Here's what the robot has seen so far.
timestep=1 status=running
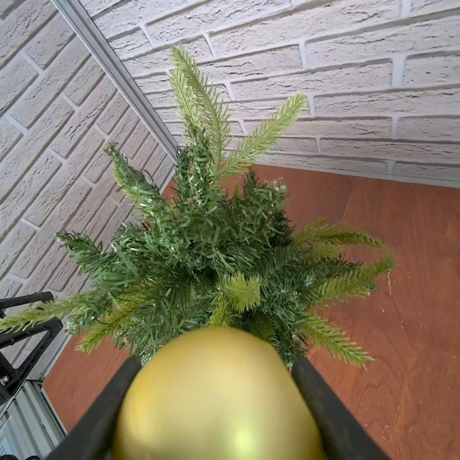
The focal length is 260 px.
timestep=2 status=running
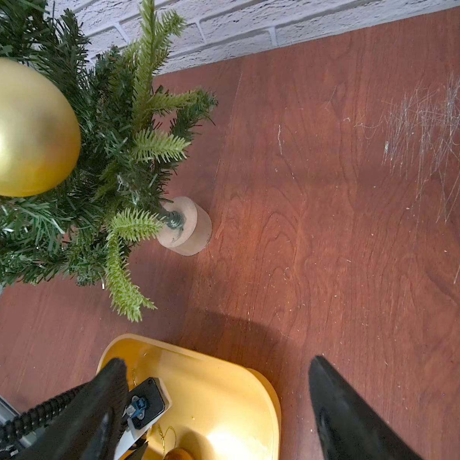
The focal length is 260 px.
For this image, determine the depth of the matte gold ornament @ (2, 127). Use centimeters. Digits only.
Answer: 10.3
